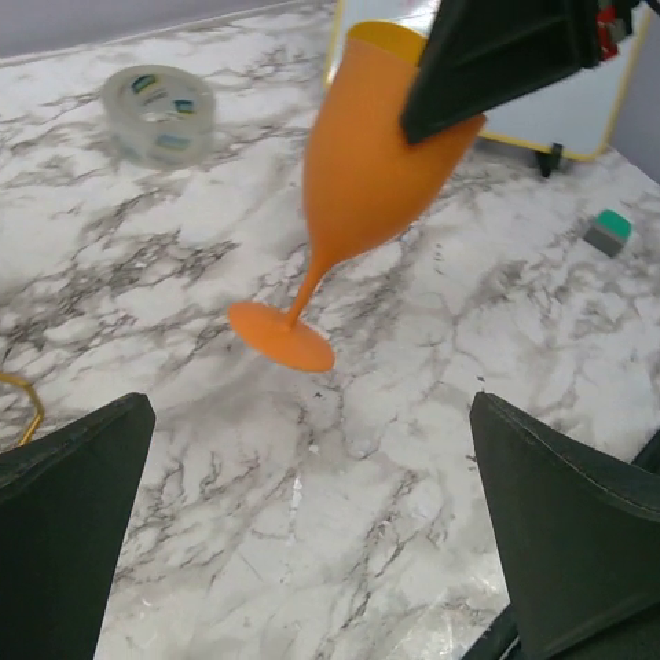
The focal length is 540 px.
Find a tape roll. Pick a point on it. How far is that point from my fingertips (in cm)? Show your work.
Where the fingertips would meet: pixel (311, 405), depth ≈ 14.9 cm
Tape roll: pixel (158, 106), depth ≈ 57.8 cm
Forward = object depth - fingertip depth = 57.8 - 14.9 = 42.9 cm
Right of the fingertips ≈ -18.5 cm
Down from the fingertips ≈ -26.7 cm
Distance = √(forward² + right² + down²) = √(42.9² + (-18.5)² + (-26.7)²) = 53.8 cm
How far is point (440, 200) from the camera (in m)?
0.610
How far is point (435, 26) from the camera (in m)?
0.243
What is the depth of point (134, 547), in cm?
35.7
